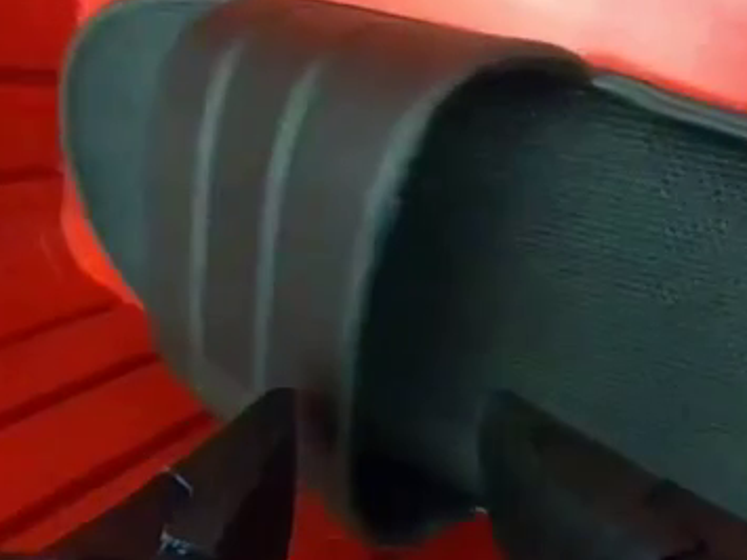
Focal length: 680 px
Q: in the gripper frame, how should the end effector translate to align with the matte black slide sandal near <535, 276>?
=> right 0.028 m / up 0.016 m
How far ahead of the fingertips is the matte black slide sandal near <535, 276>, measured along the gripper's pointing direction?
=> 0.024 m
